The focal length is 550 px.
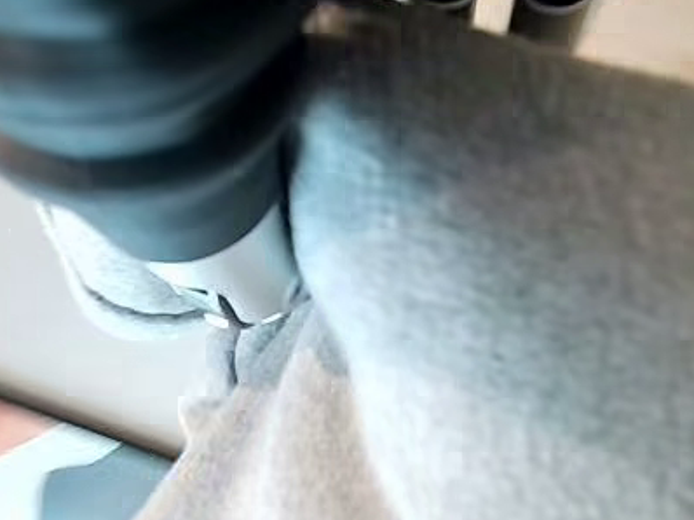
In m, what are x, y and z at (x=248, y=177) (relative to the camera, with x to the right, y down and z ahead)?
(-0.015, -0.012, 0.080)

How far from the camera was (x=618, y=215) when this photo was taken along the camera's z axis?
8.3cm

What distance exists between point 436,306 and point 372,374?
0.02 metres

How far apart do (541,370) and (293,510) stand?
5.3 centimetres

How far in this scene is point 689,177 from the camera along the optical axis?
83 mm

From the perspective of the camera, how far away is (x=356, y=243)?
0.09 metres

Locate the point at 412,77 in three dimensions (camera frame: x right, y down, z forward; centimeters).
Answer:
(1.0, -2.9, 8.5)

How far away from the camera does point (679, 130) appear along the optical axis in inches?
3.27

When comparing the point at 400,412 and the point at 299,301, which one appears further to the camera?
the point at 299,301

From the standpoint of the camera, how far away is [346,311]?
0.10 metres

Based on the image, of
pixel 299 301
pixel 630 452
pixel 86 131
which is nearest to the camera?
pixel 86 131

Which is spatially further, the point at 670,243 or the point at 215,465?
the point at 215,465

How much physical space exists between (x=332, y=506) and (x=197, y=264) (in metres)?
0.05

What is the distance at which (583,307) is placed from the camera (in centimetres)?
8.3

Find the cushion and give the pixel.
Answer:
(537, 358)

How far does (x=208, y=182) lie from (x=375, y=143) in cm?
2.7

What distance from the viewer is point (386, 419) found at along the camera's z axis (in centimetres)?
9.4

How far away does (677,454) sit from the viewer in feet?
0.26
